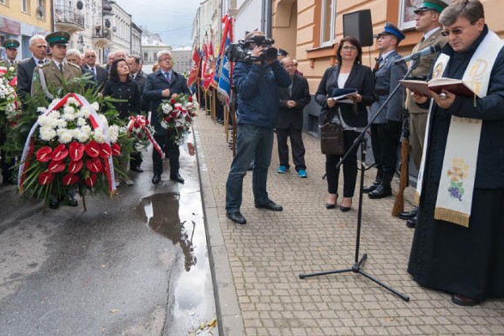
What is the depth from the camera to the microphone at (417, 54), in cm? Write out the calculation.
Edge pixels: (396, 63), (441, 45)
True size across the view ≈ 36.1 cm
Size in pixels = sqrt((441 - 396)^2 + (63 - 45)^2) = 48 px
Focal length ≈ 420 px
Depth = focal length * true size / size in pixels = 420 * 36.1 / 48 = 315.9 cm
